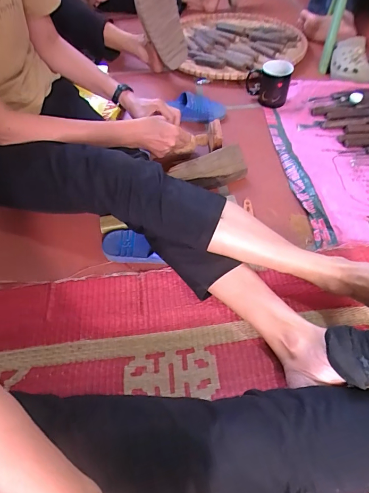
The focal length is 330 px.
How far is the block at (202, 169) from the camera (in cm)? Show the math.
Edges: (168, 174), (240, 148)
Actual span ≈ 16.9 cm
Apparent span = √((240 − 168)² + (174 − 148)²) = 77 px
Depth = focal length × actual span ÷ apparent span = 330 × 16.9 ÷ 77 = 72.4 cm
